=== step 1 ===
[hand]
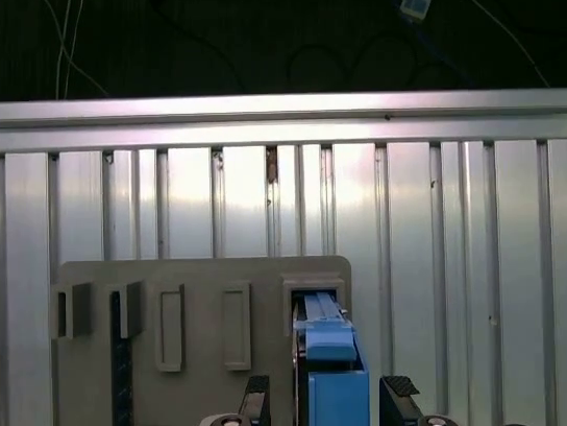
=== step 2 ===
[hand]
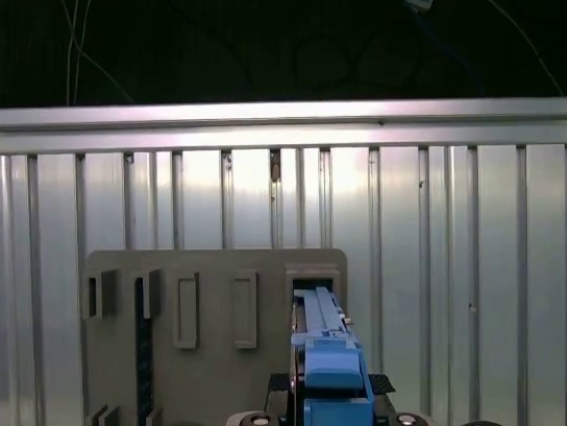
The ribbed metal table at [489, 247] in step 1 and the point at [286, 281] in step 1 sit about 15.6 centimeters from each other.
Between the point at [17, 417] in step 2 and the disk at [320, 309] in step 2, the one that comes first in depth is the disk at [320, 309] in step 2.
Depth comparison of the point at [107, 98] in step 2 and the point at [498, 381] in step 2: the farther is the point at [107, 98] in step 2.
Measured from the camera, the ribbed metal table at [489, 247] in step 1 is 29.7 centimeters away.
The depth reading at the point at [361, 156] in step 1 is 30.2 centimeters.
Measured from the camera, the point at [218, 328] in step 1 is 28.5 centimeters away.
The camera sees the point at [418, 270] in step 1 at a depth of 29.4 centimeters.
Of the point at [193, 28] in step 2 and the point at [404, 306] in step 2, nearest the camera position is the point at [404, 306] in step 2.
